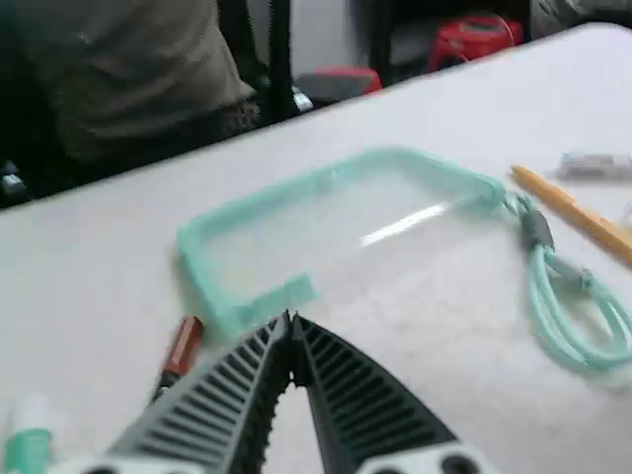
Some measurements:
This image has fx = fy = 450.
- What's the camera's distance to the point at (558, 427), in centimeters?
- 18.6 cm
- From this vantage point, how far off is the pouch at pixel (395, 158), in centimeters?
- 34.1 cm
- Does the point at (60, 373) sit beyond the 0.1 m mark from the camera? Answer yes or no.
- yes
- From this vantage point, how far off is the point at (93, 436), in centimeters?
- 21.1 cm
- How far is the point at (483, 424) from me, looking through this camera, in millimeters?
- 189 mm
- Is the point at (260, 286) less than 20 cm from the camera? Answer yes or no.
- no
